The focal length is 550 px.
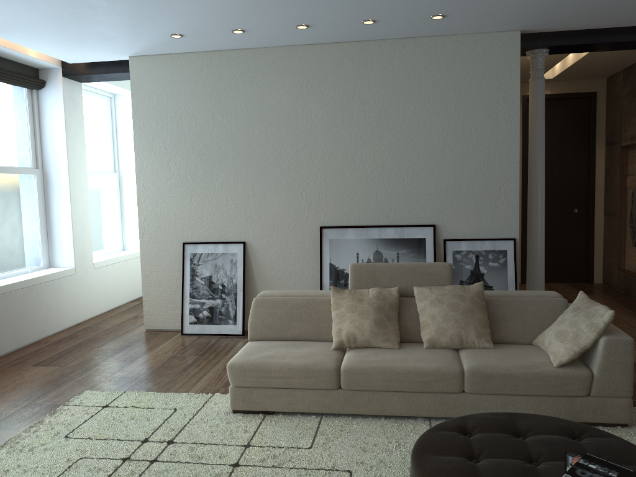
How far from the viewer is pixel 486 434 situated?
2.61 meters

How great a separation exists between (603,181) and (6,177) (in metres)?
7.80

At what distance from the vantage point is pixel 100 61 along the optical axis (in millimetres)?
6258

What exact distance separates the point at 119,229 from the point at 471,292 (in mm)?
5913

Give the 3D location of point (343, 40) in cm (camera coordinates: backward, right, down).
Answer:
(-551, 25, -198)

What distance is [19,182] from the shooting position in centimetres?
610

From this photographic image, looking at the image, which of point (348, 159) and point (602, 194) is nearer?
point (348, 159)

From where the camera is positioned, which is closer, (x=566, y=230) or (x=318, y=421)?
(x=318, y=421)

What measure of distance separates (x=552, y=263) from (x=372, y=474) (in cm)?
640

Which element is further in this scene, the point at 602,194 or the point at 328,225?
the point at 602,194

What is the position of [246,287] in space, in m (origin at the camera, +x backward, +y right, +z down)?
(-5.95, -0.77, 0.53)

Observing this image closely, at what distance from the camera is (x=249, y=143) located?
580 centimetres

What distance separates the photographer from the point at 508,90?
17.6ft

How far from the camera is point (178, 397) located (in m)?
4.08

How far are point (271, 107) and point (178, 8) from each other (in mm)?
1540

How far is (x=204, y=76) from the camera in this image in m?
5.80

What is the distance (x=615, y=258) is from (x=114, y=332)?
261 inches

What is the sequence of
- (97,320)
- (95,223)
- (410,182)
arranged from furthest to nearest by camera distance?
(95,223), (97,320), (410,182)

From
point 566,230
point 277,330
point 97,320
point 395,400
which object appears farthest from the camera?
point 566,230

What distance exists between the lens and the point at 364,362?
364 centimetres

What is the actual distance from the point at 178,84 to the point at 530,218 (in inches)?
158

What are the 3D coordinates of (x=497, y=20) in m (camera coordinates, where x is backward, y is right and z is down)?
(-4.97, 1.62, -1.97)

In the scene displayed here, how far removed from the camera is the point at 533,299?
4.03m
